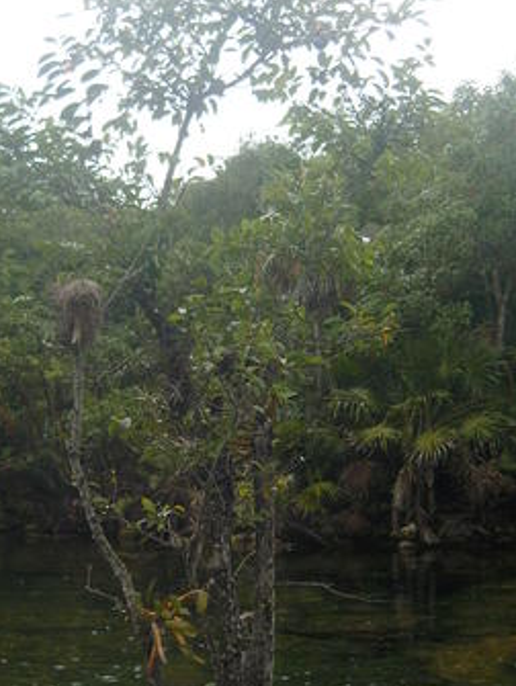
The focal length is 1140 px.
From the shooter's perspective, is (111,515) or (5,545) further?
(5,545)

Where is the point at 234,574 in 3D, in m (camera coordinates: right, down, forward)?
(-0.16, 1.57, 7.71)

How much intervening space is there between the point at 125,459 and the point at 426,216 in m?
12.4

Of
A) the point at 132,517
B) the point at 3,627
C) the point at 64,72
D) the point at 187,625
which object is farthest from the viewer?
the point at 132,517

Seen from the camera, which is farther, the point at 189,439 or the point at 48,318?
the point at 48,318

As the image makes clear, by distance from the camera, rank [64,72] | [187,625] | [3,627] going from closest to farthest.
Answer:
[187,625]
[64,72]
[3,627]

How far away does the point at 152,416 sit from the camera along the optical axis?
8130mm

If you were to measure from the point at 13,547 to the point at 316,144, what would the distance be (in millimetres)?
25279

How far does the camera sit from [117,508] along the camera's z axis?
758 cm

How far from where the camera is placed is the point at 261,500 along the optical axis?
25.4 ft

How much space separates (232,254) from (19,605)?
13.6m

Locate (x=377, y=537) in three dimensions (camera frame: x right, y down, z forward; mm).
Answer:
(3291, 5361, 31477)

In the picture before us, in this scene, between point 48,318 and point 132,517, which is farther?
point 132,517

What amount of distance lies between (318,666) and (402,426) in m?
14.8

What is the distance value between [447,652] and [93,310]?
9.47 m

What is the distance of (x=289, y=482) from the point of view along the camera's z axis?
305 inches

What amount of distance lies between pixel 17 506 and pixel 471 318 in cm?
1668

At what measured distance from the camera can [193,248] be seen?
877cm

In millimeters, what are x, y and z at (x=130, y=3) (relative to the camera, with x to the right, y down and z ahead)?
(-916, -2427, 8159)

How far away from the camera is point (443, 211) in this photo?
91.5 feet

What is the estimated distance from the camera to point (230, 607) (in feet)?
24.4

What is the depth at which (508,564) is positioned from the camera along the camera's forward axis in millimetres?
26257

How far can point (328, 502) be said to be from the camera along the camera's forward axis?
32.1 m
